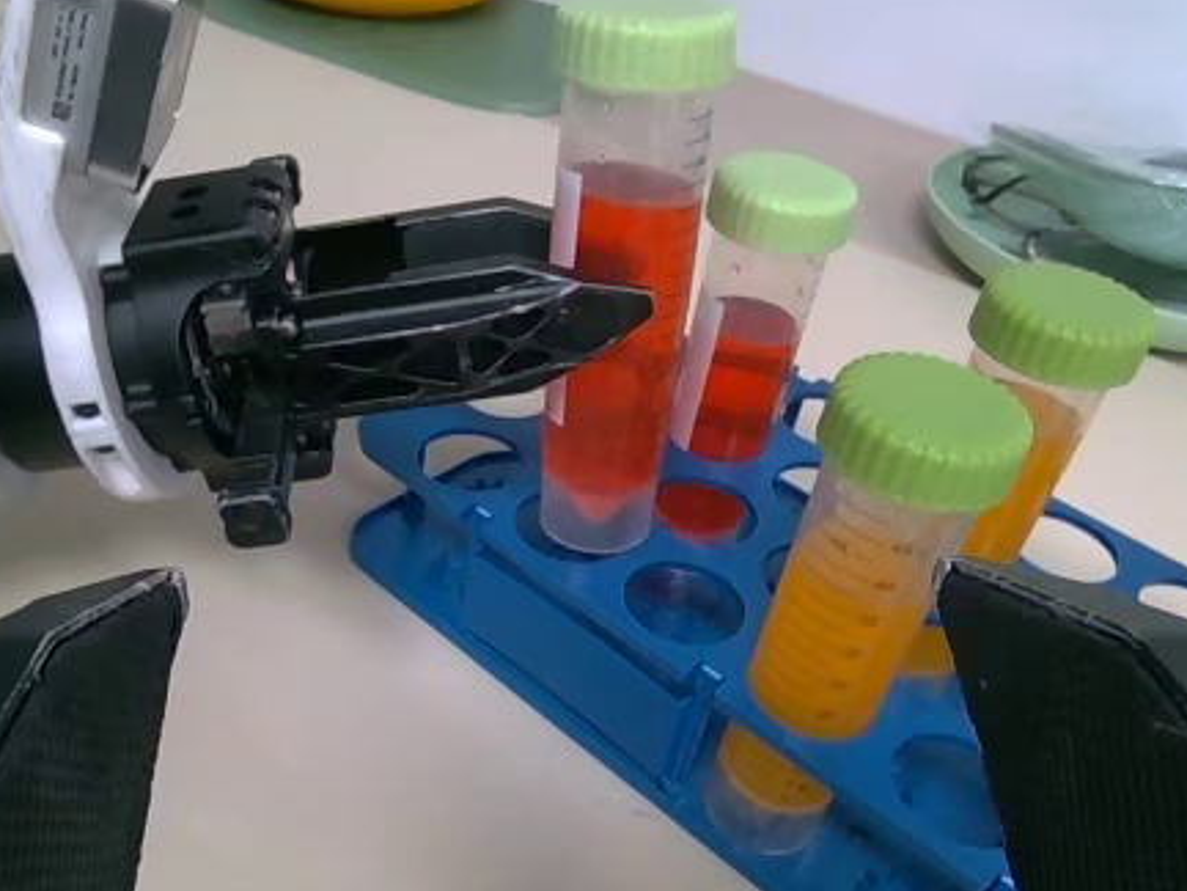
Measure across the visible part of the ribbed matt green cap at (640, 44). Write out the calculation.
True span: about 3.1 cm
Endpoints: (559, 44), (735, 44)
Apparent span = 735 - 559 = 176 px
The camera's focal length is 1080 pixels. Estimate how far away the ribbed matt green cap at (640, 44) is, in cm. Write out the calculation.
Distance = focal length * true span / apparent span = 1080 * 3.1 / 176 = 19.0 cm
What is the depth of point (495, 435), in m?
0.293
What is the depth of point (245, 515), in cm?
19.8
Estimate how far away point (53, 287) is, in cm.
19.8
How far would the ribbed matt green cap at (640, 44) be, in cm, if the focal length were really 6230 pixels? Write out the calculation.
Distance = focal length * true span / apparent span = 6230 * 3.1 / 176 = 109.7 cm
